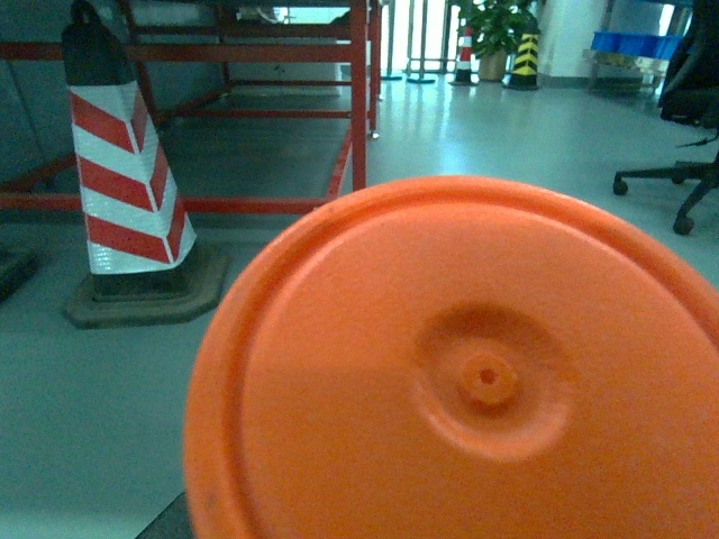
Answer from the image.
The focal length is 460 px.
Prompt: what's the real distance pixel column 173, row 263 to pixel column 507, row 464
[centimetres] Round it. Answer in JSON.
Response: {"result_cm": 112}

Prompt: For this photo, is pixel column 114, row 239 or pixel column 390, row 365 closer to the camera? Answer in JSON.
Response: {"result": "pixel column 390, row 365"}

Prompt: Report the depth value at pixel column 507, row 464. [centimetres] Round it. Answer in JSON.
Response: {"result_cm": 7}

Prompt: Pixel column 263, row 364 nearer to the lens than pixel column 173, row 263? Answer in JSON.
Response: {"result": true}

Prompt: How distant is pixel column 114, row 239 from pixel column 431, row 413 in centimetres? Round it. Answer in JSON.
Response: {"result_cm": 113}

Prompt: depth from camera for pixel column 431, row 413
[centimetres] Round it. Answer in JSON.
Response: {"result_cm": 7}

Prompt: I'd like the distance from the camera to pixel column 637, row 237. [centimetres] Round it. Answer in JSON.
Response: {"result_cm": 8}

